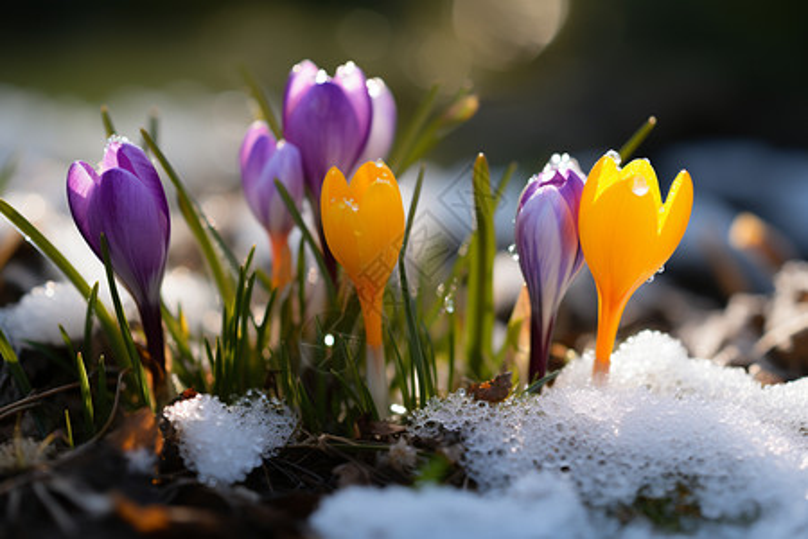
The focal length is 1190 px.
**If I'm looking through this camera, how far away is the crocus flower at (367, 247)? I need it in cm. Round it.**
37 cm.

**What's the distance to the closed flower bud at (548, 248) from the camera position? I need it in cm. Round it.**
39 cm.

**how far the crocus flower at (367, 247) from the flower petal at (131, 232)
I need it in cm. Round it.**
8 cm.

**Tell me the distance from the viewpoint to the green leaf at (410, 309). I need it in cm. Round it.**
40 cm.

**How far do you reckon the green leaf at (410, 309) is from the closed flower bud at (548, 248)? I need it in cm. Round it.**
5 cm.

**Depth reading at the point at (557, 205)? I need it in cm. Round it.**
38 cm.

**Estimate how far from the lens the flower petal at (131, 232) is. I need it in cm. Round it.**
38 cm.

